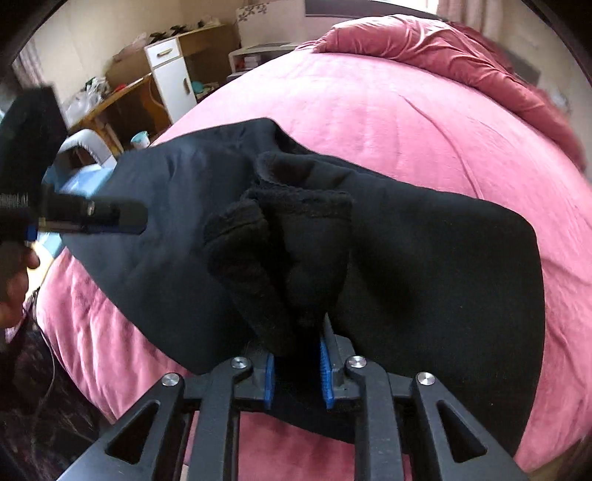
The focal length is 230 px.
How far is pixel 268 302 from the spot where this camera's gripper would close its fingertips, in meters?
0.055

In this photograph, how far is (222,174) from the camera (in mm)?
191

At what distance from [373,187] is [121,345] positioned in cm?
22.9

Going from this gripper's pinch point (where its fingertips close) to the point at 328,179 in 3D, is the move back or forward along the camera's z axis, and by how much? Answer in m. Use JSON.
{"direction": "forward", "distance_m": 0.035}

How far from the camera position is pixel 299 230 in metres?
0.079

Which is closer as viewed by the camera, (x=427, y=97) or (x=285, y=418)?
(x=285, y=418)

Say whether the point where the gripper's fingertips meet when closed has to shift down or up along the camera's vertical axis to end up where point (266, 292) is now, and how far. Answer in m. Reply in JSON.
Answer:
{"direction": "up", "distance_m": 0.024}

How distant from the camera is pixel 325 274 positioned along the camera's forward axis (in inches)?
3.19

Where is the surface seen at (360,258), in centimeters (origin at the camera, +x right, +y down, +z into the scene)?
(4.2, 0.2, 13.9)

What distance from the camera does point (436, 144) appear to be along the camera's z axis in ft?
0.799

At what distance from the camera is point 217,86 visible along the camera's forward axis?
1.372 m

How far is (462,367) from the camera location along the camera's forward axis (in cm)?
9.3

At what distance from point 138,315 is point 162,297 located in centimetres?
2.5

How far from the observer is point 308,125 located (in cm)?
26.1

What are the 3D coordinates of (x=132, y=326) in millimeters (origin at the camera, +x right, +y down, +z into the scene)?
(-125, 55, 138)

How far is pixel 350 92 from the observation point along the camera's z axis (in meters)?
0.333

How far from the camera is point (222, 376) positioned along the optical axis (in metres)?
0.068

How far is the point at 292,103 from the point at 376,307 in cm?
32.8

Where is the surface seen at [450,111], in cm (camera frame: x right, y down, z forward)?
(33.1, -30.3, 32.3)

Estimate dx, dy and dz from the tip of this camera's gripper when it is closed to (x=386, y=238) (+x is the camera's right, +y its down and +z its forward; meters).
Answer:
(0.059, -0.047, 0.010)

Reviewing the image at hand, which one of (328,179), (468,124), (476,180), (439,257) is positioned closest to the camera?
(439,257)

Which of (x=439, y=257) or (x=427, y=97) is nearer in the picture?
(x=439, y=257)

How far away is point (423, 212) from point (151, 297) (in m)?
0.202

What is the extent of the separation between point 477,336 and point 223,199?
0.682ft

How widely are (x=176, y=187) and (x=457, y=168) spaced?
1.064ft

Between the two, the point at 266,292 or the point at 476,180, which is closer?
the point at 266,292

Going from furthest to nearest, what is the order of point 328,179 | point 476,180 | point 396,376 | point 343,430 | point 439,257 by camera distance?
point 476,180, point 328,179, point 439,257, point 343,430, point 396,376
